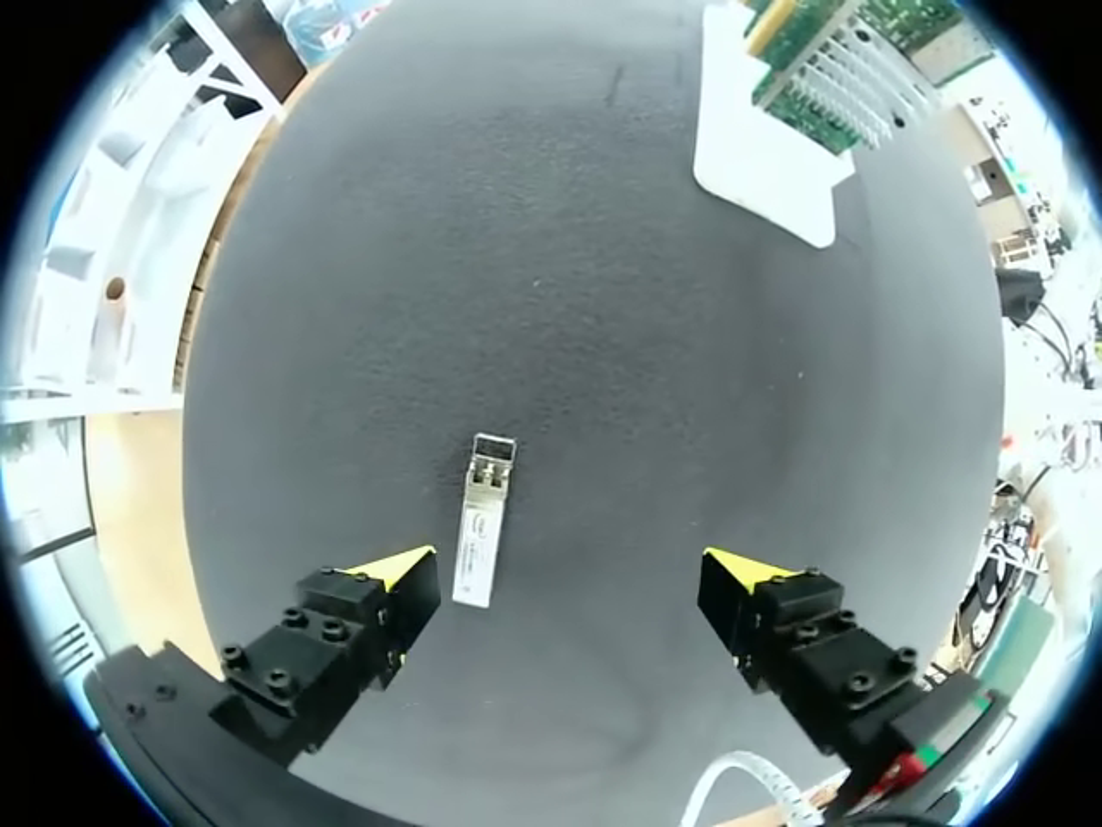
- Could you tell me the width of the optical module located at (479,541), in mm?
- About 15 mm
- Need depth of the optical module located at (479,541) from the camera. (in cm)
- About 12.1 cm
